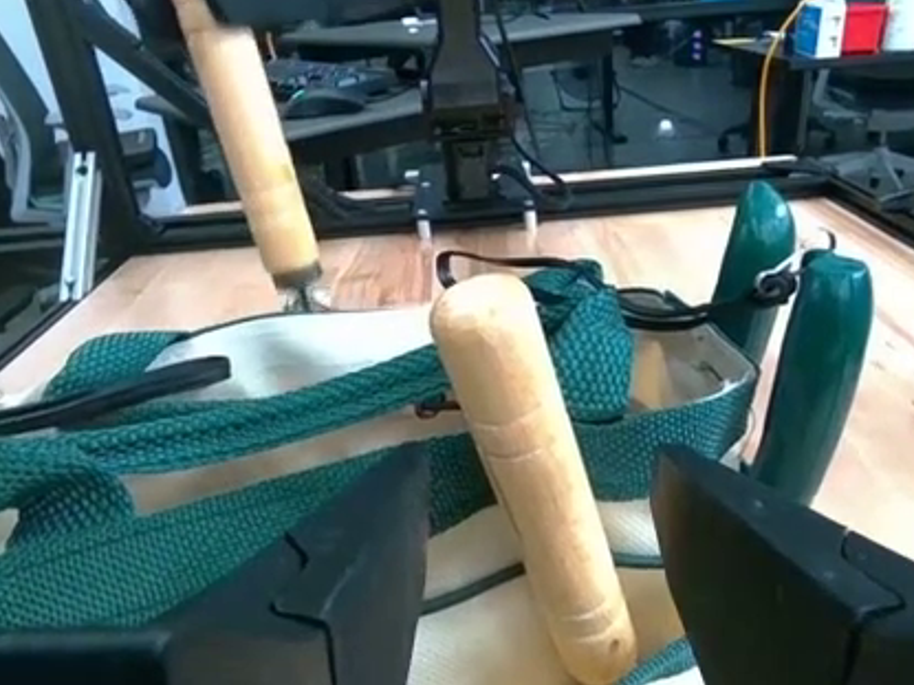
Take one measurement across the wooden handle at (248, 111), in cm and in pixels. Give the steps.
Actual size ≈ 1.6 cm
Edges: (215, 123), (274, 103)
Size in pixels = √((274 − 215)² + (123 − 103)²) = 62 px
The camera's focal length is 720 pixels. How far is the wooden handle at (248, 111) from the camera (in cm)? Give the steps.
Distance from the camera = focal length × actual size ÷ size in pixels = 720 × 1.6 ÷ 62 = 18.6 cm
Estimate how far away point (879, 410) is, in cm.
38.9
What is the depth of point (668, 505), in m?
0.096
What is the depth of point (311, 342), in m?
0.191
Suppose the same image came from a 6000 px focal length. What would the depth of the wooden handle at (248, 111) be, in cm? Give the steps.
Distance from the camera = focal length × actual size ÷ size in pixels = 6000 × 1.6 ÷ 62 = 154.8 cm
